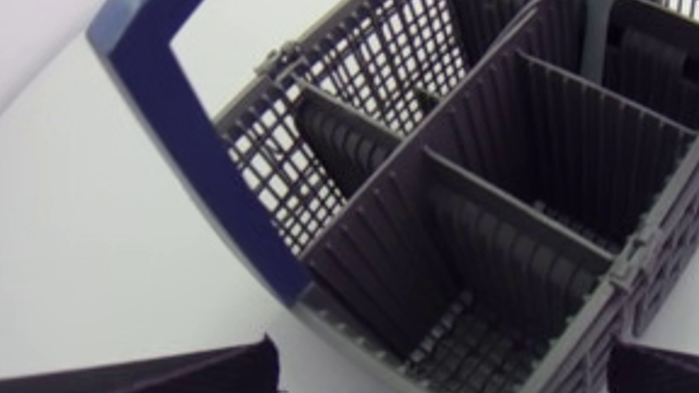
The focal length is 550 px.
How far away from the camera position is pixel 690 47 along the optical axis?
6.72 inches

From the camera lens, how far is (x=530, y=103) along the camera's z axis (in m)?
0.192

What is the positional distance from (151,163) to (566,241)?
1.091ft

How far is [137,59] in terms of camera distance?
0.087m

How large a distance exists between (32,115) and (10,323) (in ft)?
0.834

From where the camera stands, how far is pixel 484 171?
0.649 ft

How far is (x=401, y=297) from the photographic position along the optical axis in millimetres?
200

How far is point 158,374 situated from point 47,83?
0.599 m

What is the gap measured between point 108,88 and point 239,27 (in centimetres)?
14.5

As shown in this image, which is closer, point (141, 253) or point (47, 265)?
point (141, 253)

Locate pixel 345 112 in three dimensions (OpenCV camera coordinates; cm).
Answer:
(-0.2, -3.0, 19.8)

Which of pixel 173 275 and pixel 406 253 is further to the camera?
pixel 173 275

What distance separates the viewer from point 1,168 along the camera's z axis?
502mm

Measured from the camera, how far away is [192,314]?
31.1 centimetres

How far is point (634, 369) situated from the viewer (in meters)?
0.085

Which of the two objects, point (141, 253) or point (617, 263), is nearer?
point (617, 263)

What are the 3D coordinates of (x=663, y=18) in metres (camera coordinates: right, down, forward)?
(0.114, -0.068, 0.172)
